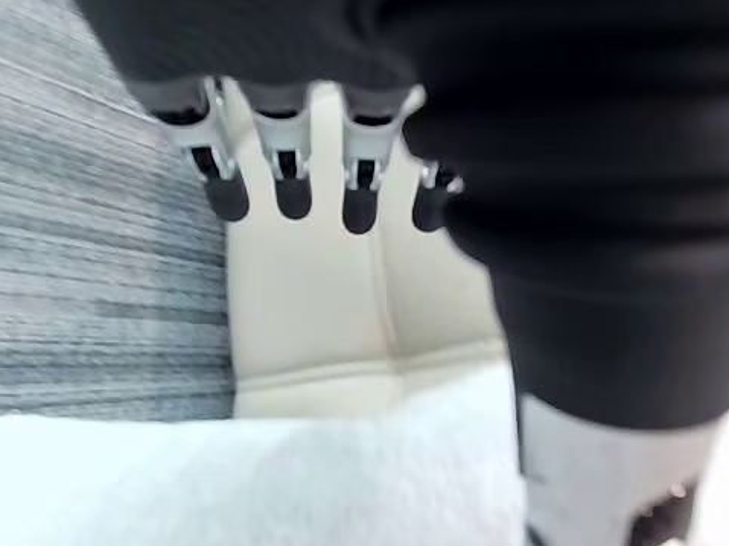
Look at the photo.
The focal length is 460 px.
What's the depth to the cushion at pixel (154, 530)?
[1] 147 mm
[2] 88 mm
[2]
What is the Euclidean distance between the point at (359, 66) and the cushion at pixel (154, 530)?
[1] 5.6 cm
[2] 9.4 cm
[2]
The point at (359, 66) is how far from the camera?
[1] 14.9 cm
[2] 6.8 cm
[2]
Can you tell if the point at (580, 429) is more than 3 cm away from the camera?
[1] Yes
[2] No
[1]
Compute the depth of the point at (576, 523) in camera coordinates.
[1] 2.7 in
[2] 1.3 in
[1]
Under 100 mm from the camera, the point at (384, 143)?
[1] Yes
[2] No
[2]
